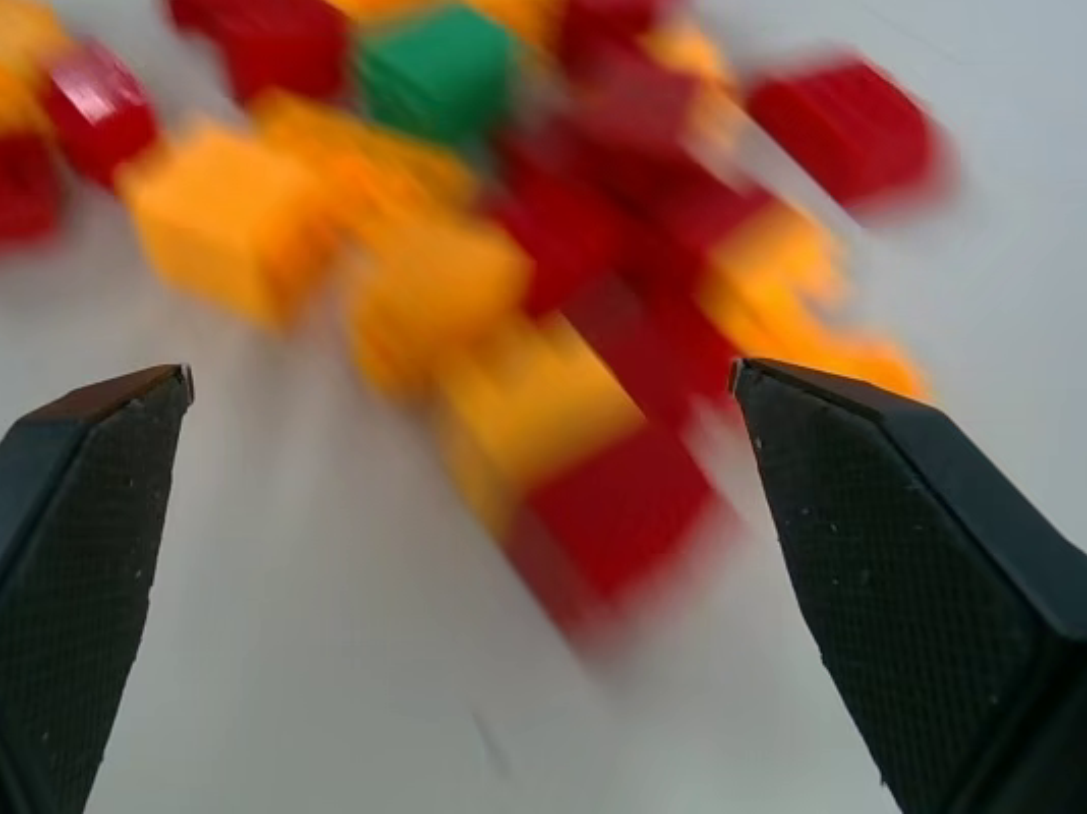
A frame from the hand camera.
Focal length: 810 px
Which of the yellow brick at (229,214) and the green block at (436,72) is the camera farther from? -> the green block
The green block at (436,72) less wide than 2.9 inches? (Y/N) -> Y
